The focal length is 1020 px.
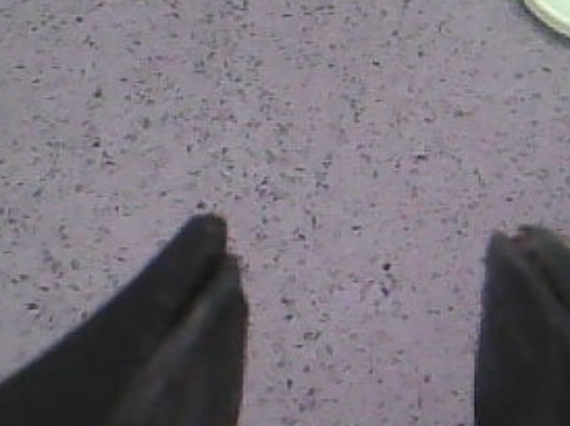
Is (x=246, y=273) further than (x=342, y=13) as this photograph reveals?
No

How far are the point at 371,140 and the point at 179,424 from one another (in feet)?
0.82

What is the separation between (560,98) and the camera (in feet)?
1.14

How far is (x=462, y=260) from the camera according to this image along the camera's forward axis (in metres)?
0.32

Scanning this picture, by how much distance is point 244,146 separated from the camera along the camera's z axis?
0.33 metres

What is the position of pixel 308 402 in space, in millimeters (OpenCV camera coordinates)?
(7, 51, 294)

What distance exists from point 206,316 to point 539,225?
0.779ft

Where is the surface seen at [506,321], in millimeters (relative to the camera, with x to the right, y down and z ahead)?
(24, 12, 112)

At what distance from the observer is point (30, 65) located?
347 millimetres

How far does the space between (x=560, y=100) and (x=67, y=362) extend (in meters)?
0.29

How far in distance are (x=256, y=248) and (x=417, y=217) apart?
5.1 cm

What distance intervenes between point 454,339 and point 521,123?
0.08m

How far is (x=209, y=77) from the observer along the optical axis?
347mm

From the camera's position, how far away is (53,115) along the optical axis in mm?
338

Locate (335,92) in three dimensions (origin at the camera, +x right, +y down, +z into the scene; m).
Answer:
(0.017, -0.041, 0.345)

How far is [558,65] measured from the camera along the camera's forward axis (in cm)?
35.3

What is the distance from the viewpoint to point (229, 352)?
0.11m

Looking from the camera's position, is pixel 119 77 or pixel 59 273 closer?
pixel 59 273

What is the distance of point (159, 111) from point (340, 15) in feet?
0.24

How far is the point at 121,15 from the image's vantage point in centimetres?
35.9
